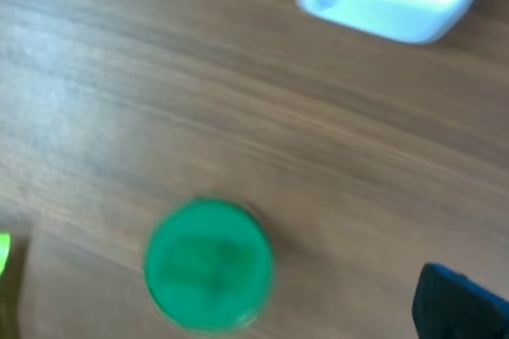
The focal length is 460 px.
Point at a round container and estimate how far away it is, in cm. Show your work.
Pixel: (208, 257)
Opposite edges: (209, 198), (209, 332)
Span in the image = 332 - 198 = 134 px
Actual span: about 6.7 cm
Distance from the camera = focal length * actual span / span in the image = 460 * 6.7 / 134 = 23.0 cm
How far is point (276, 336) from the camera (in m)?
0.304
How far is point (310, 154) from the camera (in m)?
0.316
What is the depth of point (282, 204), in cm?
31.4
